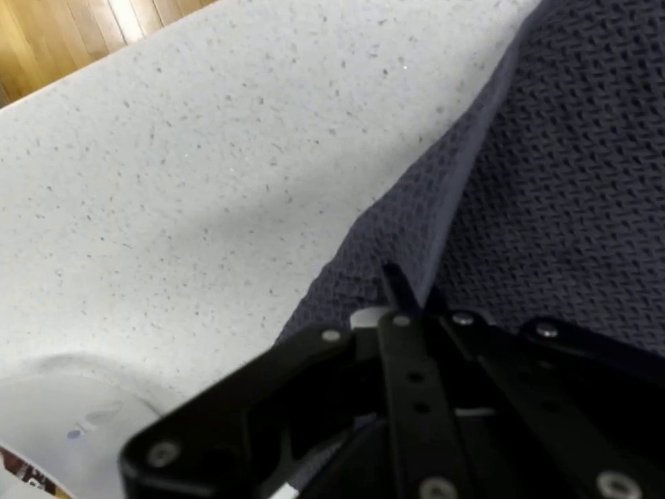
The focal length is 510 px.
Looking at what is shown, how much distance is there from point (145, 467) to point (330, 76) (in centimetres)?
16.2

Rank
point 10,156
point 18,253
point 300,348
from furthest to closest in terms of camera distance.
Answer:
point 18,253 > point 10,156 > point 300,348

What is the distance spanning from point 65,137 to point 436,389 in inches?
9.57

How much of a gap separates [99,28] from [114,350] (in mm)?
1191

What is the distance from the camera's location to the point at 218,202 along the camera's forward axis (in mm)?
242

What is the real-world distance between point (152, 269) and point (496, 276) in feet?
0.587

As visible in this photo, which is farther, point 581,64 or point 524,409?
point 581,64

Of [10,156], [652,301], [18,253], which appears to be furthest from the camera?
[18,253]

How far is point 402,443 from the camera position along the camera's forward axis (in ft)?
0.261

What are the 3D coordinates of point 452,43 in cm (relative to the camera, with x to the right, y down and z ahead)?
(4.3, -7.4, 18.2)

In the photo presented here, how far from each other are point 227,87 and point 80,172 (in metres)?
0.105

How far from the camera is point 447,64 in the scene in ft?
0.610

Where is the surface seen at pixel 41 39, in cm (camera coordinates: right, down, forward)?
(-76.7, -55.5, 129.8)

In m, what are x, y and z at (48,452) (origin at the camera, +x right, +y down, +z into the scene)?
(-0.134, 0.096, 0.235)

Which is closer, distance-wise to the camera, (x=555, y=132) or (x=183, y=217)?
(x=555, y=132)

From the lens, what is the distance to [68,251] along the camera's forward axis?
29.1 centimetres

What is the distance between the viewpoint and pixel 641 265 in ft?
0.607

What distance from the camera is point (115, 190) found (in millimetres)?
261

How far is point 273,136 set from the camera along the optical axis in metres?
0.220

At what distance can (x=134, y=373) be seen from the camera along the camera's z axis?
12.38 inches

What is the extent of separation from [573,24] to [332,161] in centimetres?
9.9

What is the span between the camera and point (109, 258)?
28.2 centimetres

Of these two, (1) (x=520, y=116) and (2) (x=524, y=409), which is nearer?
(2) (x=524, y=409)
